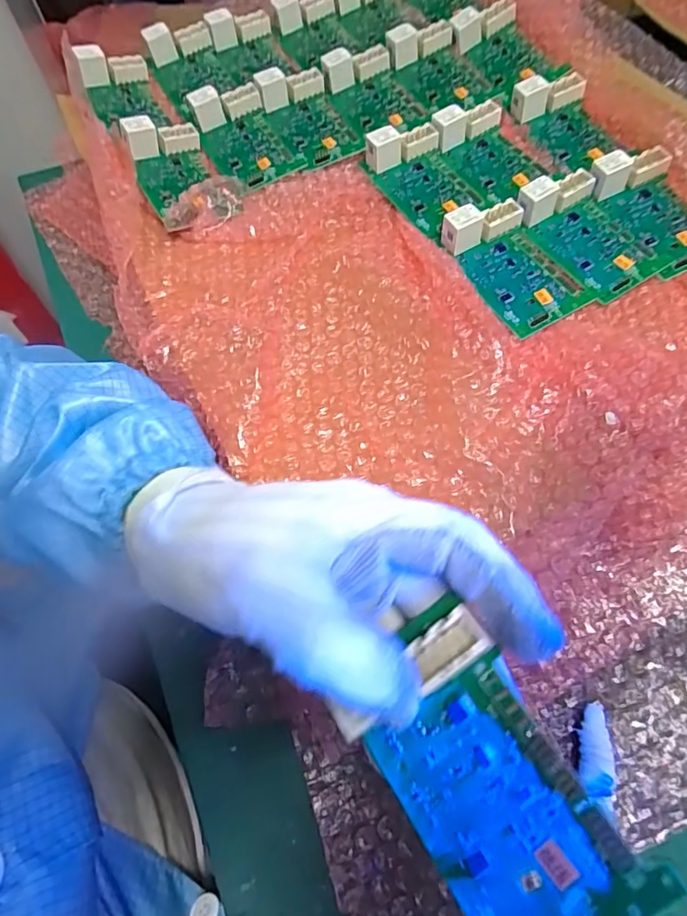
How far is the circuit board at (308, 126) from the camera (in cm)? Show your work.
Edges: (291, 96), (337, 161)
Physical size ≈ 6.2 cm
Apparent size = √((337 - 291)² + (161 - 96)²) = 80 px
Focal length ≈ 530 px
Distance from the camera = focal length × physical size / apparent size = 530 × 6.2 / 80 = 41.1 cm
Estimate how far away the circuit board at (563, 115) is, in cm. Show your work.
Edges: (527, 73), (592, 162)
Physical size ≈ 8.4 cm
Apparent size = √((592 - 527)² + (162 - 73)²) = 110 px
Distance from the camera = focal length × physical size / apparent size = 530 × 8.4 / 110 = 40.5 cm
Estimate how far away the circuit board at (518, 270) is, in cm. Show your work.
Edges: (450, 211), (561, 318)
Physical size ≈ 10.0 cm
Apparent size = √((561 - 450)² + (318 - 211)²) = 154 px
Distance from the camera = focal length × physical size / apparent size = 530 × 10.0 / 154 = 34.4 cm
